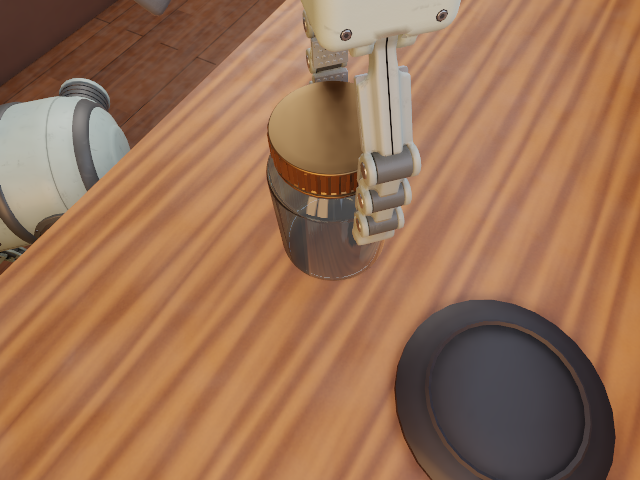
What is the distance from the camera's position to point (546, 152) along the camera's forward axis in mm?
373

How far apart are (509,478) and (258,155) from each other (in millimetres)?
320

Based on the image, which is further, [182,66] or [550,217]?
[182,66]

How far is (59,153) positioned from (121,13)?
5.219 ft

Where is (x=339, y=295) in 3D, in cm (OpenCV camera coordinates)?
(1.5, 4.4, 31.2)

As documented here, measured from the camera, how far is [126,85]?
5.140 feet

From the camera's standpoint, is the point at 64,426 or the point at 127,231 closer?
the point at 64,426

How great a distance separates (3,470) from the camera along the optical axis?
262 mm

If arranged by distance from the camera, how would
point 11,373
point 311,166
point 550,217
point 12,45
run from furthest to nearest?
point 12,45 > point 550,217 > point 11,373 > point 311,166

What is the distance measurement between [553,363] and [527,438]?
0.054 m

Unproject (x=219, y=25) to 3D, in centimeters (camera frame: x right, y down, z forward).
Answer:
(-44.0, -93.9, 173.3)

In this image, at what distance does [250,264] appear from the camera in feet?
1.077

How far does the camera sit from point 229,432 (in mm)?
268

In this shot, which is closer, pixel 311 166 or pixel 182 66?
pixel 311 166

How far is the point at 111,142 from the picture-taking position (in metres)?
0.662

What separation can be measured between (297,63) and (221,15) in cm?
159.9

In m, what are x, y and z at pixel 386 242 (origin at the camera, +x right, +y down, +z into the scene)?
(0.056, 0.002, 0.333)

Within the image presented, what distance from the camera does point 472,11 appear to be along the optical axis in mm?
483

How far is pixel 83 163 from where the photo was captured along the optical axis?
0.610 meters

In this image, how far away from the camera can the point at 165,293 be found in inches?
12.55

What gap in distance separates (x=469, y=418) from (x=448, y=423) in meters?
0.014

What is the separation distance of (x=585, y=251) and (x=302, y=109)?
0.849 ft

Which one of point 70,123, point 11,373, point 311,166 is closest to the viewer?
point 311,166
